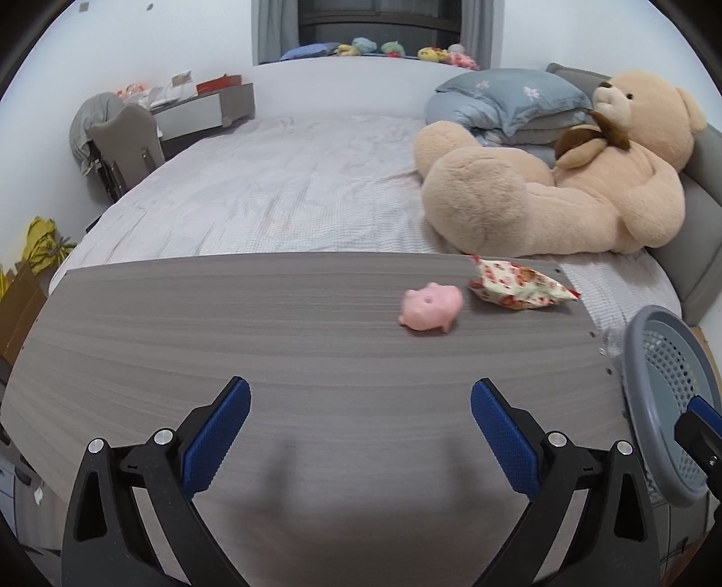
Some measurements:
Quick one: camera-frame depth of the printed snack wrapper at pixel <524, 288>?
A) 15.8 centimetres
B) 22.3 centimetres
B) 22.3 centimetres
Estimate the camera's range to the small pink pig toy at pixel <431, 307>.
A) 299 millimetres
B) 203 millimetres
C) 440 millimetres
B) 203 millimetres
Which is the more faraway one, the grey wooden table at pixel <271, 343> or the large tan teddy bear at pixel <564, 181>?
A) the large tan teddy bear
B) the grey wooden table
A) the large tan teddy bear
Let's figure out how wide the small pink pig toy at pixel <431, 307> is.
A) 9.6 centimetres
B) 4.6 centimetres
B) 4.6 centimetres
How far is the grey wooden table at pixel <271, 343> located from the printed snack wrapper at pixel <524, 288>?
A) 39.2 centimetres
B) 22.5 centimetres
B) 22.5 centimetres
